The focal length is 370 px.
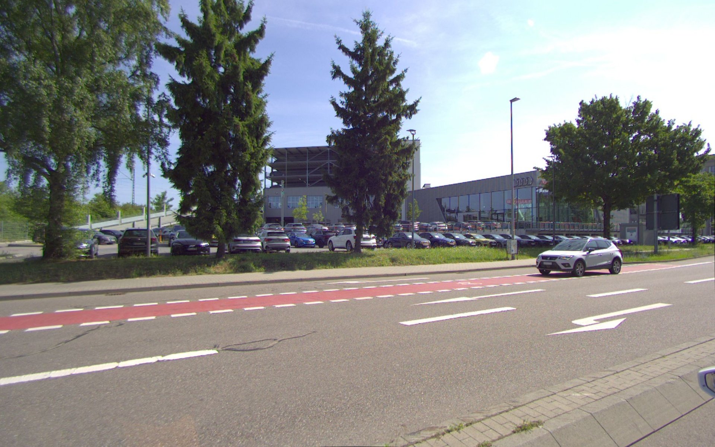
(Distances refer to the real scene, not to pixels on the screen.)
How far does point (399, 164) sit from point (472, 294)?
13.2 m

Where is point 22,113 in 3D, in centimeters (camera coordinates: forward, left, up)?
(1091, 1006, 321)

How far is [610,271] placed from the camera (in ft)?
51.5

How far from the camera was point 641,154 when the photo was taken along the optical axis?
1163 inches

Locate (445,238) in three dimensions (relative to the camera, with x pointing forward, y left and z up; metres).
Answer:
(29.10, -6.73, -0.92)

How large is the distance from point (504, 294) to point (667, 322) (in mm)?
3443

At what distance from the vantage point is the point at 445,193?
77496 millimetres

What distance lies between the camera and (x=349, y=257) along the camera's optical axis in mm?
18369

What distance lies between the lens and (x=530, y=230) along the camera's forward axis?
198 ft

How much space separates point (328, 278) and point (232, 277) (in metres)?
3.41

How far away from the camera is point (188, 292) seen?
33.7ft

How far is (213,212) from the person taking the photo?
49.2ft

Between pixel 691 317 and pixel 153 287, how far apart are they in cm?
1334

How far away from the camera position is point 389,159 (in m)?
19.2

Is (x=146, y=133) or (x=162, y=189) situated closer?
(x=146, y=133)

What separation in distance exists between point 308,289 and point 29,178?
12.6m

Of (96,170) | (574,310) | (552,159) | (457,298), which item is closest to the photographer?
(574,310)

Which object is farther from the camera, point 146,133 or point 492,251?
point 492,251

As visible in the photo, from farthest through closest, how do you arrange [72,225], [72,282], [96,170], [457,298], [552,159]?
1. [552,159]
2. [72,225]
3. [96,170]
4. [72,282]
5. [457,298]

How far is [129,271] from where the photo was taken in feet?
43.7

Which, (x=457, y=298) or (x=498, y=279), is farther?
(x=498, y=279)

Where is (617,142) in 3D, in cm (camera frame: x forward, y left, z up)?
(2969, -2087, 650)

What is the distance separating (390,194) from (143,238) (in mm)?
12893
